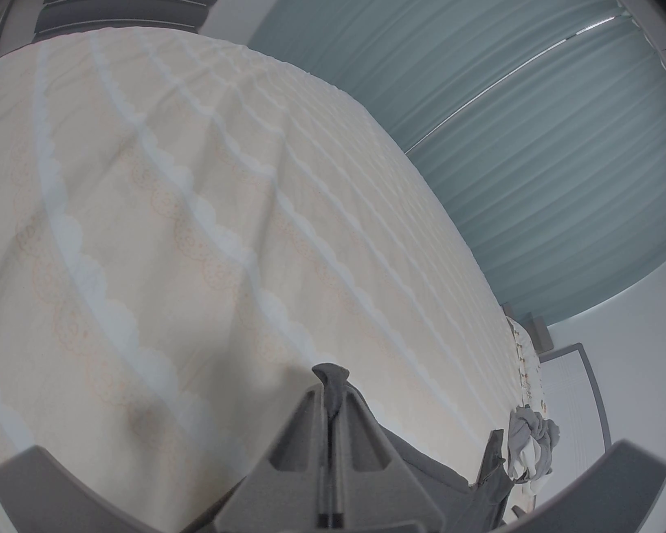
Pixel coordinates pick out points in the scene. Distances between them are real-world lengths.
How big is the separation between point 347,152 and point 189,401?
409 mm

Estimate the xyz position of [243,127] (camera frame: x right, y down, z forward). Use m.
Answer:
(-0.096, -0.153, 0.197)

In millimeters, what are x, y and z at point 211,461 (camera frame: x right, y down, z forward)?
(-55, 88, 64)

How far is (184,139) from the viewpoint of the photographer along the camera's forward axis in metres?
0.136

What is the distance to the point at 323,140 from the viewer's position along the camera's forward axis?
31.7 centimetres

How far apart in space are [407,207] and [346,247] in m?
0.316

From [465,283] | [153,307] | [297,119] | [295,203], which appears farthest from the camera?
[465,283]

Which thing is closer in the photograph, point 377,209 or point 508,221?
point 377,209

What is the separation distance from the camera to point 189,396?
76mm

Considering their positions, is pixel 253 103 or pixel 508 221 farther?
pixel 508 221

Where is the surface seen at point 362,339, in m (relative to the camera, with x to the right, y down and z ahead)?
(0.025, 0.061, 0.172)

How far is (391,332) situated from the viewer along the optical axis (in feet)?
0.667

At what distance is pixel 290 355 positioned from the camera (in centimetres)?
12.3

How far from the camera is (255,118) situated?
8.72 inches

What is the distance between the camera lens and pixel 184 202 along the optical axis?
116 millimetres

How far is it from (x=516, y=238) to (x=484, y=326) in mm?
1098

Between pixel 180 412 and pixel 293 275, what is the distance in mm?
111

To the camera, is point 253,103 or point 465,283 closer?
point 253,103

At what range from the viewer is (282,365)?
0.381 feet

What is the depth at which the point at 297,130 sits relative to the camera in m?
0.276

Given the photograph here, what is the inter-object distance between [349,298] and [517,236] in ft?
5.258

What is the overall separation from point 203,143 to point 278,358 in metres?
0.179

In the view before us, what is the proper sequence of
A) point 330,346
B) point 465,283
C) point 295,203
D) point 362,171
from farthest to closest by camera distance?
point 465,283 → point 362,171 → point 295,203 → point 330,346
